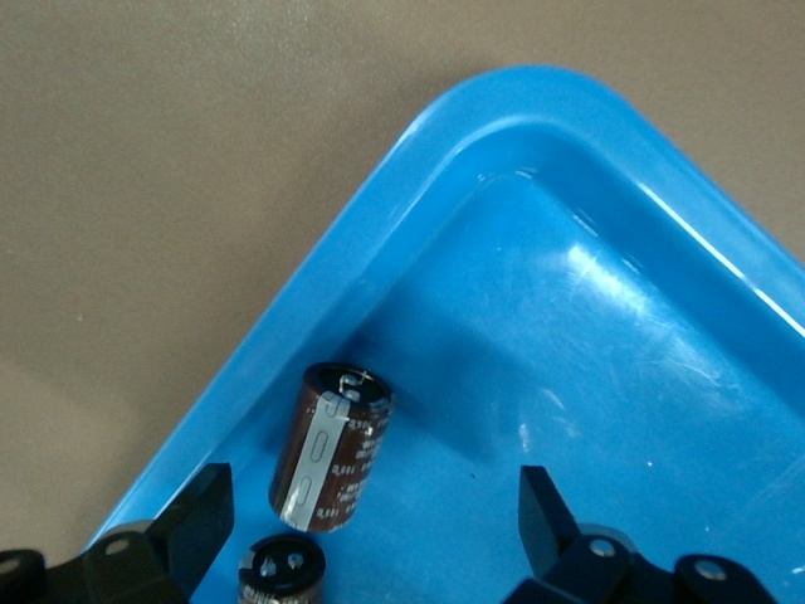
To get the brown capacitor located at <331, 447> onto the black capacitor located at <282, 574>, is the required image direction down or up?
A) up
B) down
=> B
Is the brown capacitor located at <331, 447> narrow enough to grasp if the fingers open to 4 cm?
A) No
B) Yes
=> B
